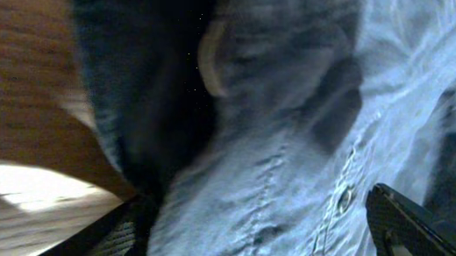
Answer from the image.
gripper to the garment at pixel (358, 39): go left or go right? Use a full sentence.
Aligning the TCP with the garment requires a shift to the right.
For pointing straight at the garment, is the needed shift up or down in the camera frame? Use a full sentence.
To face the garment head-on, the arm should shift in its camera frame up.
How far in the gripper's pointing direction does the garment lie beyond the fingertips? No need to be exact. Use a full sentence.
The gripper's remaining advance to be level with the garment is 6 centimetres.
